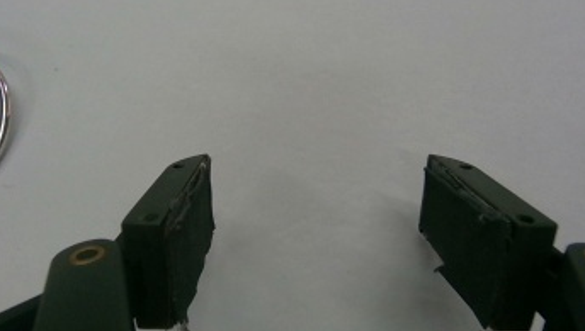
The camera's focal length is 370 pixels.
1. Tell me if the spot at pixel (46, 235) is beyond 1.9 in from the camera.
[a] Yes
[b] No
[a]
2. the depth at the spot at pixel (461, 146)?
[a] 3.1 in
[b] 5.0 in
[b]
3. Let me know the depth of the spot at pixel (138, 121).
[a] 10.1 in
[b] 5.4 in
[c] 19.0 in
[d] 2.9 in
[b]
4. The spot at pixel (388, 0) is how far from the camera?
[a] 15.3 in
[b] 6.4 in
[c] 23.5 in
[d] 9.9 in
[b]
